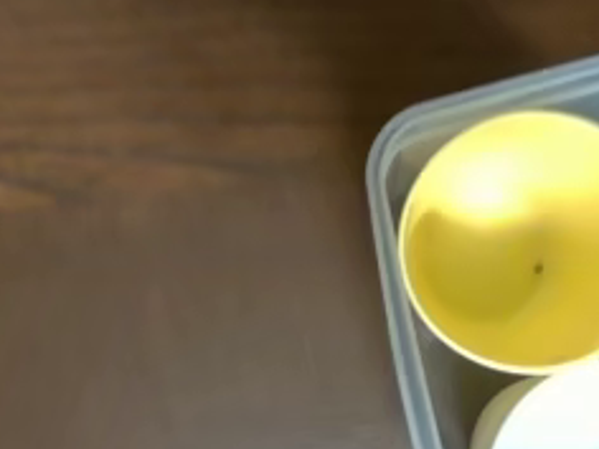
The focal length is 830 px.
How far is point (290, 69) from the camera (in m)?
0.329
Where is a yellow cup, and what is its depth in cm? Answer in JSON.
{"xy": [539, 211], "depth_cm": 28.5}
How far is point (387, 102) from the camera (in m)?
0.328
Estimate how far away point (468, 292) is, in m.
0.312
